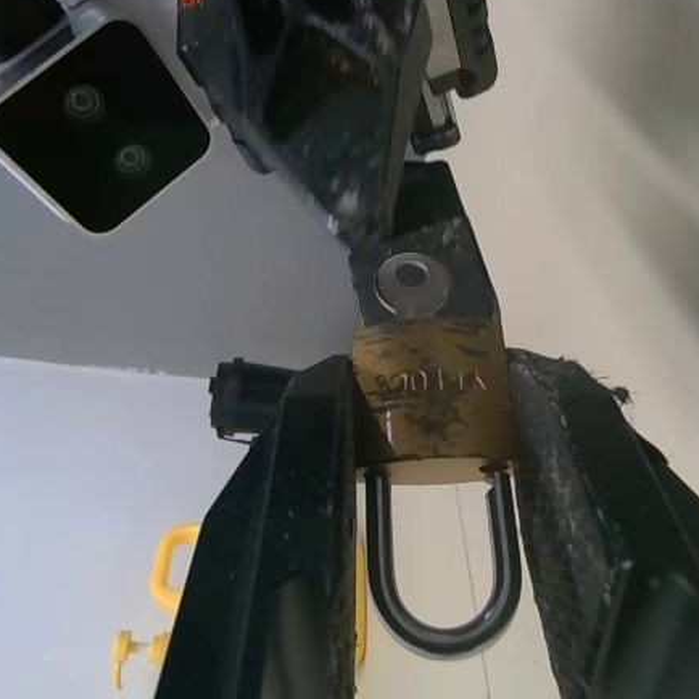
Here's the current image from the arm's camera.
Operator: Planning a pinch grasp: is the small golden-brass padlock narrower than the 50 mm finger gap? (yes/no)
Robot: Yes
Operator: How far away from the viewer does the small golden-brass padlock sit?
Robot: Approx. 92 mm
